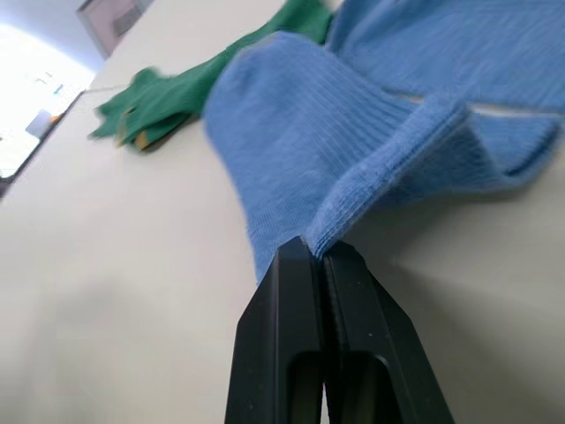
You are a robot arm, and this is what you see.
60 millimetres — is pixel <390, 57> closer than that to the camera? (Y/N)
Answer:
N
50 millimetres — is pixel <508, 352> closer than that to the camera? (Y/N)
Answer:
N
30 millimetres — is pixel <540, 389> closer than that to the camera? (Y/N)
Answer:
N
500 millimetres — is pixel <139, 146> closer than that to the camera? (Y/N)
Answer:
Y
